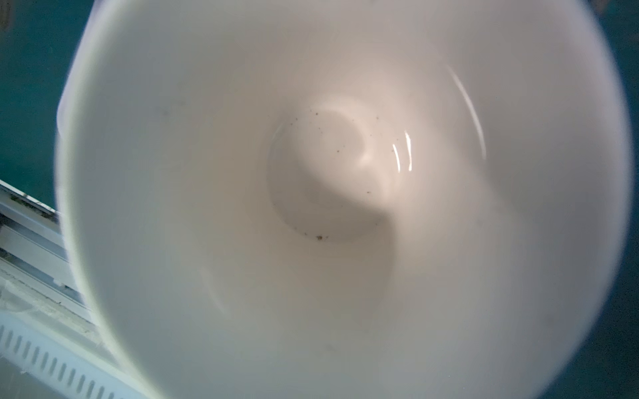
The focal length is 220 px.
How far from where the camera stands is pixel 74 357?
0.693 ft

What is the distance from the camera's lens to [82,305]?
0.213 metres

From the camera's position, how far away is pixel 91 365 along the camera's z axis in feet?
0.687

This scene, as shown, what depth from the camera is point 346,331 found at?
0.110 meters

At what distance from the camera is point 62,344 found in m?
0.213

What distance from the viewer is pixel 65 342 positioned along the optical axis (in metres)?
0.213

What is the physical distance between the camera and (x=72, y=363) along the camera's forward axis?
8.32 inches

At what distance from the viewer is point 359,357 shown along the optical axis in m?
0.101

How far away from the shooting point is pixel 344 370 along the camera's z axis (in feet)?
0.195
